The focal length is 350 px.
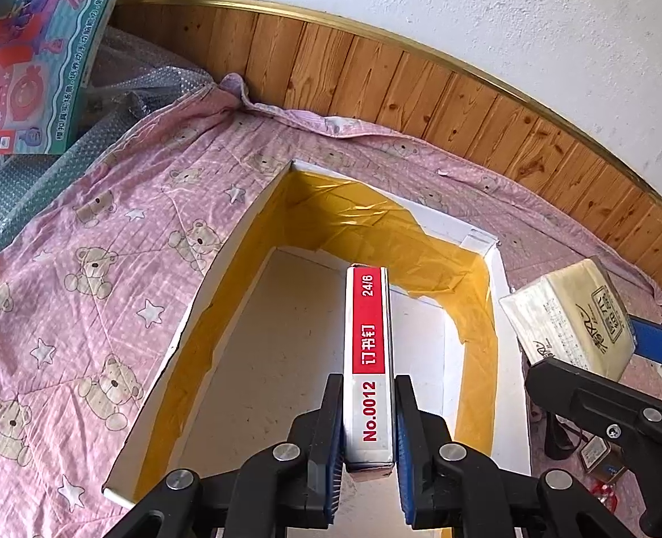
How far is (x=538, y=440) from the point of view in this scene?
30.0 centimetres

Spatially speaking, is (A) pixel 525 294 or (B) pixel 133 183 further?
(B) pixel 133 183

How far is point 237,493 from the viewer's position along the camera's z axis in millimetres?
62

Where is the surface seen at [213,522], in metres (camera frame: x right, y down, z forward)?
(-0.029, 0.057, 0.062)

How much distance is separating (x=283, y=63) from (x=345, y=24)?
0.445 ft

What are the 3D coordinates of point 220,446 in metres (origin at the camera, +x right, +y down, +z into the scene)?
(-0.090, 0.135, 0.238)

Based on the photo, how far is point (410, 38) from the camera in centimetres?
49.3

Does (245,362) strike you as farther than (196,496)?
Yes

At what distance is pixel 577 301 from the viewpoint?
0.10 metres

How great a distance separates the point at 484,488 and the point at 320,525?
37mm

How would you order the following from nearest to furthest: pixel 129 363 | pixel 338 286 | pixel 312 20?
pixel 129 363 → pixel 338 286 → pixel 312 20

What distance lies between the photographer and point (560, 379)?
0.09 meters

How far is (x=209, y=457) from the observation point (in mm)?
229

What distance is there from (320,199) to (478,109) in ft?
1.32

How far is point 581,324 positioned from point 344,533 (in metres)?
0.23

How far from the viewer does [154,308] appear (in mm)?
305

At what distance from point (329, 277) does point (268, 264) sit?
6.8 cm

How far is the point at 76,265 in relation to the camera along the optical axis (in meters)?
0.29

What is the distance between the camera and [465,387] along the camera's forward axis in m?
0.28

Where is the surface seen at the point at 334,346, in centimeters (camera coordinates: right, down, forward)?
(0.3, 7.4, 32.9)

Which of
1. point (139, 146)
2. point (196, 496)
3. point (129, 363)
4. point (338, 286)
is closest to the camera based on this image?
point (196, 496)

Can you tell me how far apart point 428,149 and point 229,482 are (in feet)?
2.08

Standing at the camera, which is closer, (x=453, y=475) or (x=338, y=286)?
(x=453, y=475)
